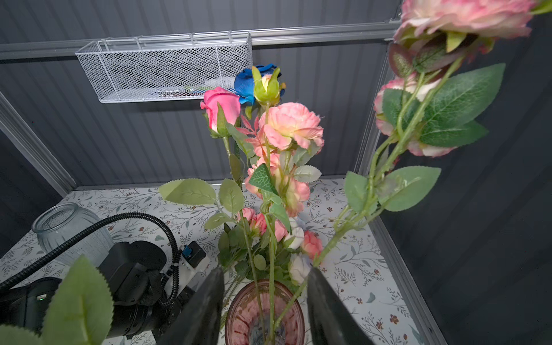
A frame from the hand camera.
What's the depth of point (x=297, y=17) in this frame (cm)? Approximately 48.6 cm.
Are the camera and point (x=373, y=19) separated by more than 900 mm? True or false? False
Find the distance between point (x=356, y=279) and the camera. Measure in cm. I'd say 47.2 cm.
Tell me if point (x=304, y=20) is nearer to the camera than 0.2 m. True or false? False
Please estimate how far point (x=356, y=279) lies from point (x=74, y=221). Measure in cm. They're about 65.8 cm apart.
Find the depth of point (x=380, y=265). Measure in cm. Approximately 49.3 cm.
